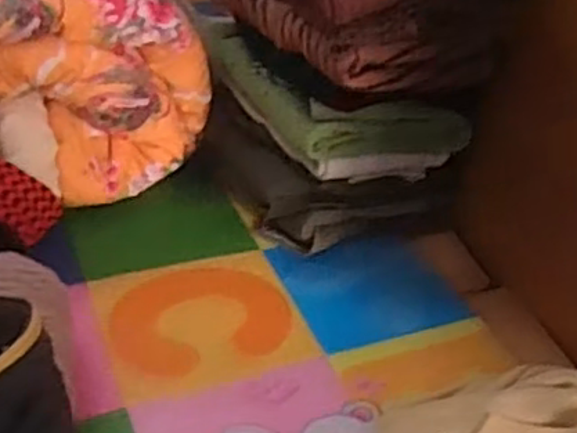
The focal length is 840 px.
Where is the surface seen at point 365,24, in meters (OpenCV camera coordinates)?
(0.073, -0.179, 0.783)

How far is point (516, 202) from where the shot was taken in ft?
3.010

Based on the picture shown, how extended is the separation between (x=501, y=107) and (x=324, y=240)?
25.2cm

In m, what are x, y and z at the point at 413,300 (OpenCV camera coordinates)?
(0.143, 0.097, 0.961)

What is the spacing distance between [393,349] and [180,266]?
0.263 m

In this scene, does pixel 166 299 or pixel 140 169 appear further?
pixel 140 169

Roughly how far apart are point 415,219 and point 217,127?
10.89 inches

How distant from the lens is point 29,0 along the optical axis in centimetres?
90.5

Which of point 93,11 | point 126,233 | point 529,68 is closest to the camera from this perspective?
point 529,68

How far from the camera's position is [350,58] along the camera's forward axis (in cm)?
81.1

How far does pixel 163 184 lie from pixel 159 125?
0.281 feet

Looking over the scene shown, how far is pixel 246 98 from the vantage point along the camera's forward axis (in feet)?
3.364

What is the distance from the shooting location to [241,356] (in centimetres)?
84.3

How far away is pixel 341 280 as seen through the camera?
986 millimetres

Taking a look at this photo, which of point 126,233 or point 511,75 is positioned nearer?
point 511,75

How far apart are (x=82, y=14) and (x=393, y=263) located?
45.6 cm

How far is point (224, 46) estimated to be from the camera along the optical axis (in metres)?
1.069

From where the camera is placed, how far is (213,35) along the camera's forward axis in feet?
3.540

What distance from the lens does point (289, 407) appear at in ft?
2.587

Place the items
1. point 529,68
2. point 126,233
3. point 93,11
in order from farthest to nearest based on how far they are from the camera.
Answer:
1. point 126,233
2. point 93,11
3. point 529,68

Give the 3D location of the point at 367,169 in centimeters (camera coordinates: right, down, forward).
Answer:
(9.2, -5.4, 97.2)

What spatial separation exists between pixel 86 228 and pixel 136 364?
0.811ft

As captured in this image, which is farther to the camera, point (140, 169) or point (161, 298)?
point (140, 169)
